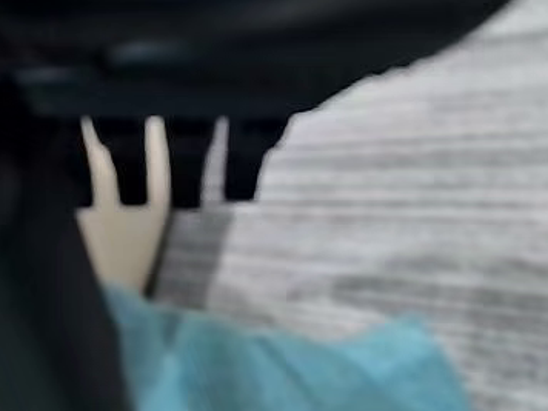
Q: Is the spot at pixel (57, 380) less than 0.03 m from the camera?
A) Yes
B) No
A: B) No
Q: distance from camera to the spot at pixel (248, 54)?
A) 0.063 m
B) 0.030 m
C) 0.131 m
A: A) 0.063 m
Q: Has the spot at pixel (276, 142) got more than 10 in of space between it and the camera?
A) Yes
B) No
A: B) No
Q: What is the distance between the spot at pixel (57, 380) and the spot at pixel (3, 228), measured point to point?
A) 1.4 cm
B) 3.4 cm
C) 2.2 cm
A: B) 3.4 cm
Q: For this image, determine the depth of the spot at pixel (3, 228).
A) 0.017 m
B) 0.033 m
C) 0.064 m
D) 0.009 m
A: C) 0.064 m
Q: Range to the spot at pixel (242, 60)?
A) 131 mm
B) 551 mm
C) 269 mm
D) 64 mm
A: D) 64 mm
